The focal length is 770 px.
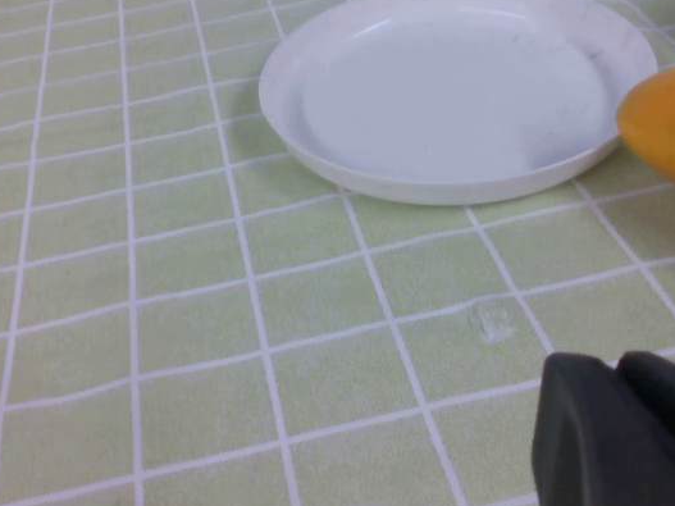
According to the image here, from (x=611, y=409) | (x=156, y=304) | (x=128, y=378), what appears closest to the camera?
(x=611, y=409)

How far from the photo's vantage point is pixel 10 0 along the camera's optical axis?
0.561 m

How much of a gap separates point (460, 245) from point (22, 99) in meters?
0.285

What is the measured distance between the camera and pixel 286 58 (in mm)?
403

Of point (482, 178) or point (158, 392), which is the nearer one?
point (158, 392)

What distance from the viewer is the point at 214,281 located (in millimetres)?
317

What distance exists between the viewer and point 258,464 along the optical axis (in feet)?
0.828

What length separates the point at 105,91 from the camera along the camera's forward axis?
44.4 cm

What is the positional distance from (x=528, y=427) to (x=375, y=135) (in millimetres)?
173

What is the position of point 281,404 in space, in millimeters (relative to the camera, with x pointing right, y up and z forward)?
(-20, -53, 269)

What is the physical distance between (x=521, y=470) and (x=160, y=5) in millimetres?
406

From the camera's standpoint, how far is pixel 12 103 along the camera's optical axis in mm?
448

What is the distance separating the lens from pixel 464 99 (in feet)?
1.277

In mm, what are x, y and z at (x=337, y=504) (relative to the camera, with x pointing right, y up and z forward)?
(0, -77, 239)

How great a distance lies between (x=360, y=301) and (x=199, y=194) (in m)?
0.108

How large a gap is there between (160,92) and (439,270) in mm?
215

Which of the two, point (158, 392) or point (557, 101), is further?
point (557, 101)

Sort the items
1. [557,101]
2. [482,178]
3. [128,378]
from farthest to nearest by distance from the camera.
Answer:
1. [557,101]
2. [482,178]
3. [128,378]

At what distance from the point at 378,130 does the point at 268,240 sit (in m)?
0.088

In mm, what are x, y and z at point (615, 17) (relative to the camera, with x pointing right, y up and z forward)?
(140, 120, 401)

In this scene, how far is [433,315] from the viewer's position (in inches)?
11.42

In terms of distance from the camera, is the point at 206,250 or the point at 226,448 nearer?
the point at 226,448

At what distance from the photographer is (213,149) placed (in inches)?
15.25
